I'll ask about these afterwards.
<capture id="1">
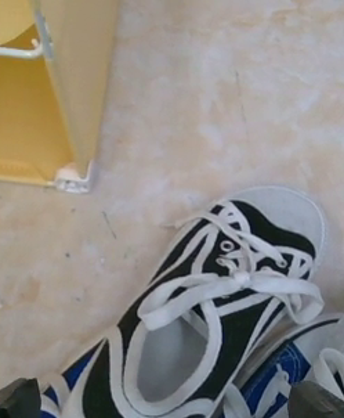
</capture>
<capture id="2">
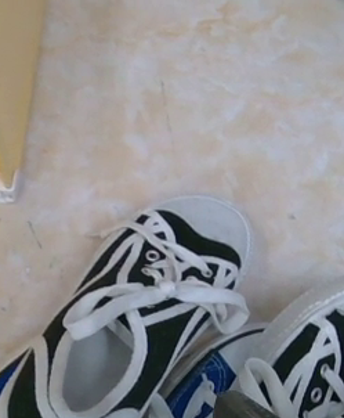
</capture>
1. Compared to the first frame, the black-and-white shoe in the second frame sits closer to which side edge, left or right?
left
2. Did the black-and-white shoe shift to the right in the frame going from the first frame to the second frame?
no
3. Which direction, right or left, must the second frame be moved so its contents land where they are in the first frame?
right
